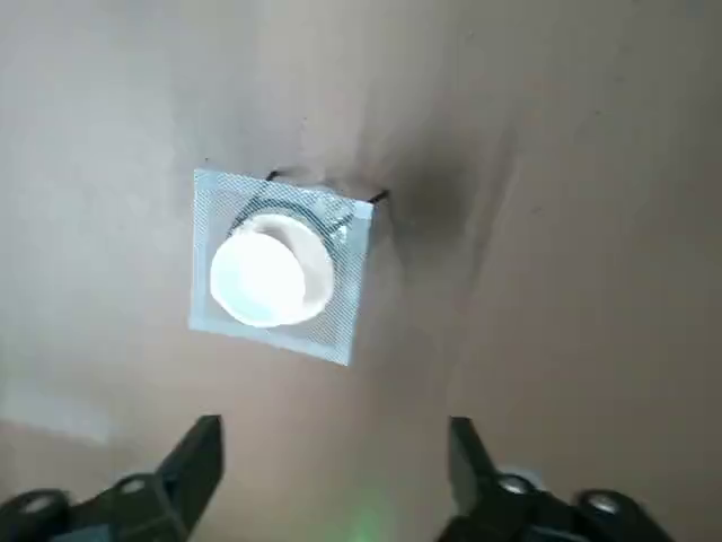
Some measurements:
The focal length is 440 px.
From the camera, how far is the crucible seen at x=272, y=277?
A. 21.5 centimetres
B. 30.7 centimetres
B. 30.7 centimetres
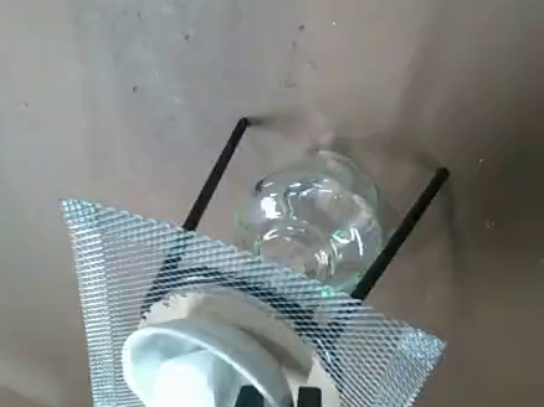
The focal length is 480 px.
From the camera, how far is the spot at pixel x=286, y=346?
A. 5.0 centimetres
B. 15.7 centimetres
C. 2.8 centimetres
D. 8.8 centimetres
B. 15.7 centimetres
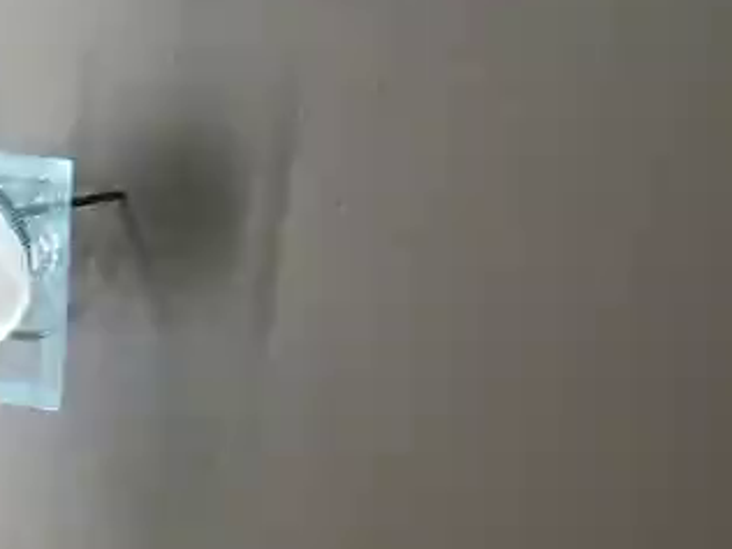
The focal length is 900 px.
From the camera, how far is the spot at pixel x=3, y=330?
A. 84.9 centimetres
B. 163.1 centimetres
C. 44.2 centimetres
C. 44.2 centimetres
